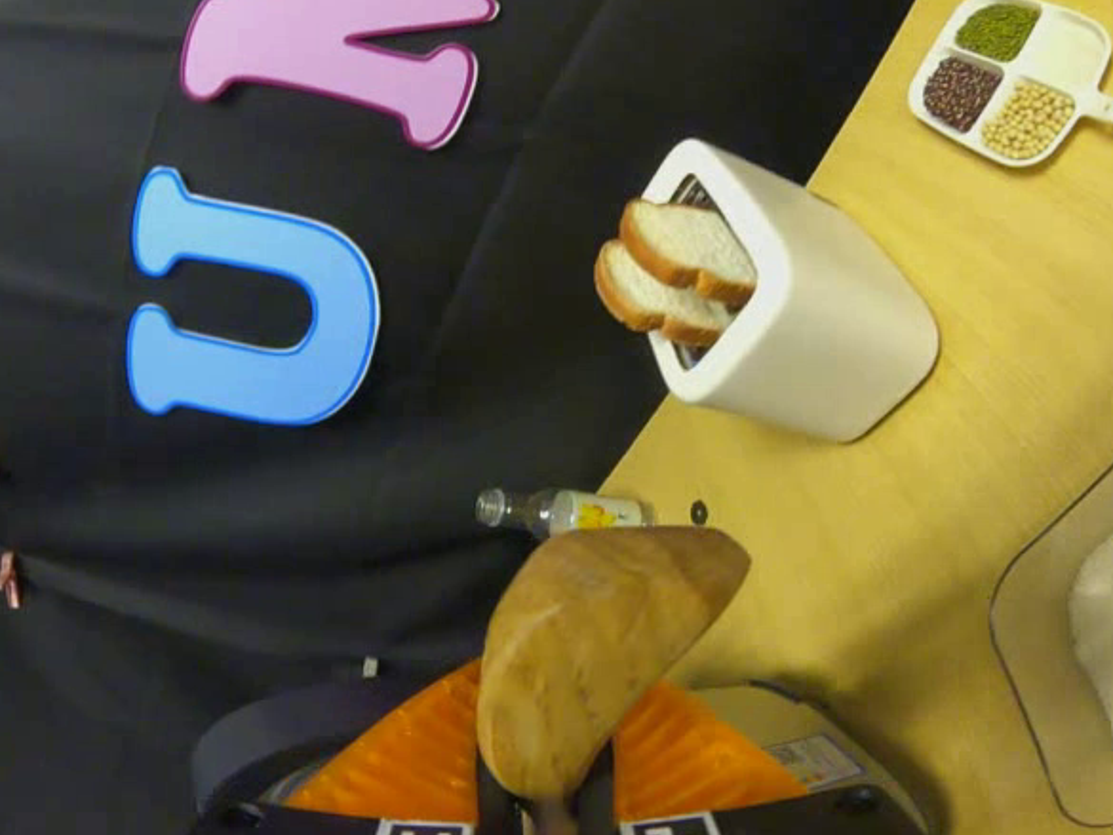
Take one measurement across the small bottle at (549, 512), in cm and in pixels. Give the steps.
True span ≈ 18.1 cm
Edge pixels: (476, 511), (649, 515)
Span in pixels = √((649 - 476)² + (515 - 511)²) = 173 px
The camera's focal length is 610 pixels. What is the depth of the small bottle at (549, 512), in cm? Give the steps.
Depth = focal length × true span / span in pixels = 610 × 18.1 / 173 = 63.8 cm
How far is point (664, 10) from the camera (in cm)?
45.8
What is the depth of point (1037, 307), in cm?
27.7
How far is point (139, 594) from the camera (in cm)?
80.8
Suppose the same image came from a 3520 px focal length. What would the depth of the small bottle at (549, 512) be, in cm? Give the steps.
Depth = focal length × true span / span in pixels = 3520 × 18.1 / 173 = 368.3 cm
